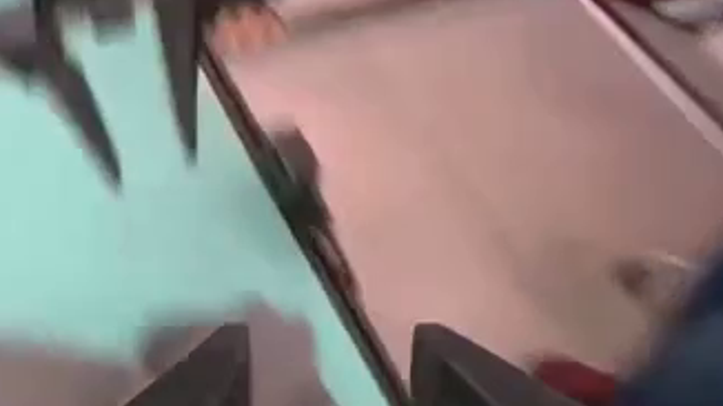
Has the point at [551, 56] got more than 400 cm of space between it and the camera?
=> No
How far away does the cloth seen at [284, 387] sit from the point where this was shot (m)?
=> Looks like 0.478 m.
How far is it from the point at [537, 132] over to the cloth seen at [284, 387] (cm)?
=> Somewhere around 156.5 cm.
